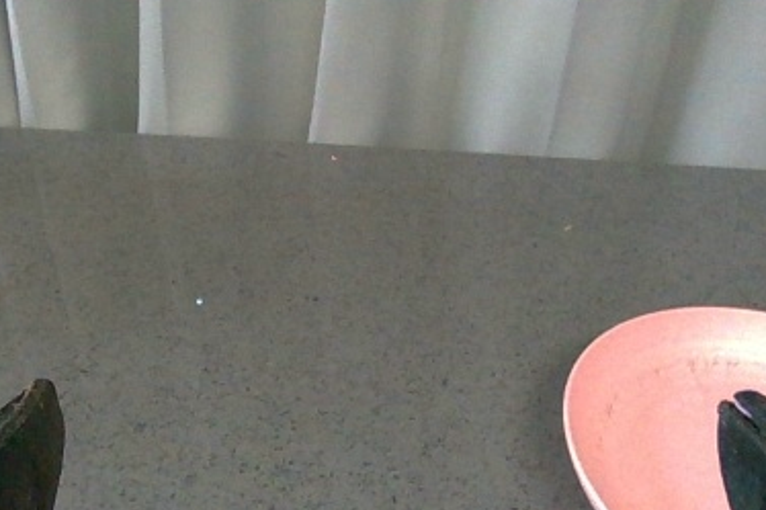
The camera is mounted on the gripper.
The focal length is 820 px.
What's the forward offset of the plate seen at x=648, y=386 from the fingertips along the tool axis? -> Around 10.8 in to go.
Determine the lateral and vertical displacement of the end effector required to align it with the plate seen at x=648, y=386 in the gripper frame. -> The gripper should go 7.1 in right and 8.9 in down.
